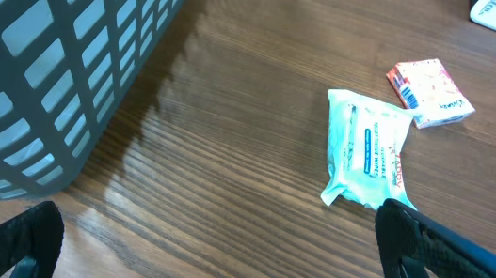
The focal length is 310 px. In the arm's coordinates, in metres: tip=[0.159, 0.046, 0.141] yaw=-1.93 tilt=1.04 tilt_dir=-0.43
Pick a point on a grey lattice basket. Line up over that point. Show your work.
Grey lattice basket: at (47, 11)
Where the gripper would land: (192, 269)
Error right in the picture ≈ -0.073 m
Error up in the picture ≈ 0.078 m
Picture right, in the arm's axes = (cos(yaw), sin(yaw)) = (cos(-1.93), sin(-1.93)) = (-0.352, -0.936)
Picture up, in the arm's axes = (-sin(yaw), cos(yaw)) = (0.936, -0.352)
Move = error right × picture right + error up × picture up = -0.073 × (-0.352, -0.936) + 0.078 × (0.936, -0.352) = (0.099, 0.041) m
Goal = tip + move = (0.159, 0.046) + (0.099, 0.041) = (0.258, 0.087) m
Distance to move = √(0.099² + 0.041²) = 0.107 m
Lined up before the move (within 0.02 m)? 0.107 ≥ 0.02, so no
